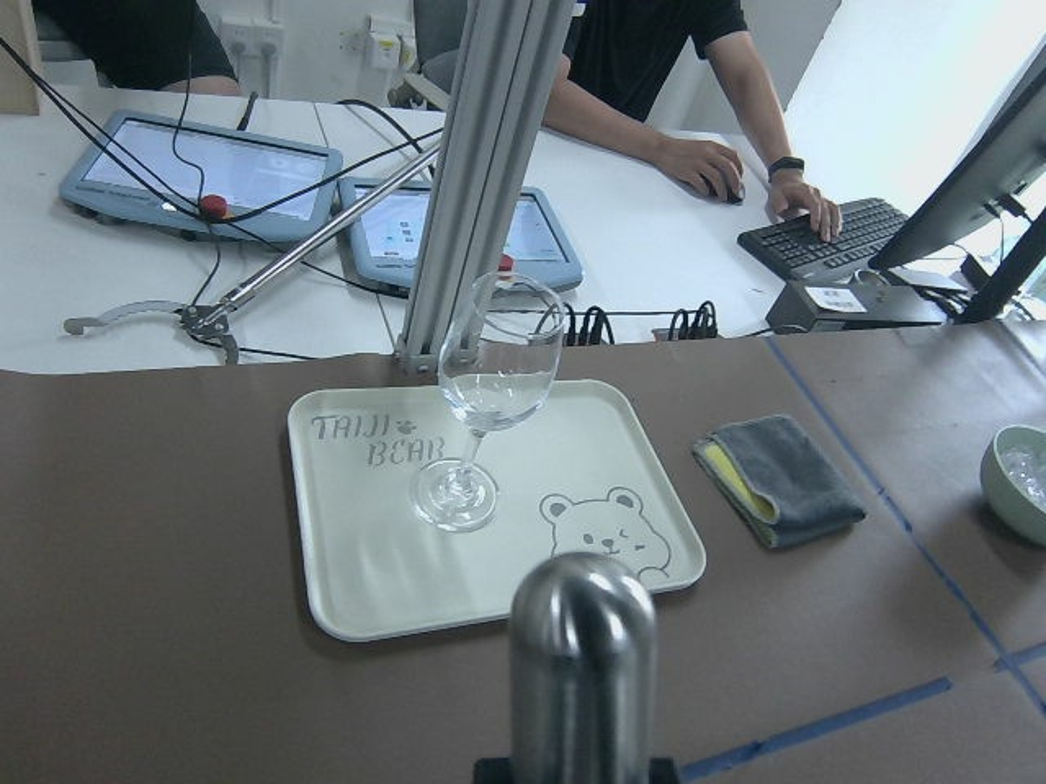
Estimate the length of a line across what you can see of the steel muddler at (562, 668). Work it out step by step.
Physical span ≈ 2.7 cm
Edge pixels: (510, 668), (654, 668)
Apparent span = 654 - 510 = 144 px
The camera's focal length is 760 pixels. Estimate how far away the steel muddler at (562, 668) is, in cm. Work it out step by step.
Depth = focal length × physical span / apparent span = 760 × 2.7 / 144 = 14.2 cm
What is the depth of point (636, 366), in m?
0.772
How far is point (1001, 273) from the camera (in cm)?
109.3
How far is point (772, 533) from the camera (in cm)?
64.2
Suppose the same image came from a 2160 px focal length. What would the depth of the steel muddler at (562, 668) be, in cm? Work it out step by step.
Depth = focal length × physical span / apparent span = 2160 × 2.7 / 144 = 40.5 cm
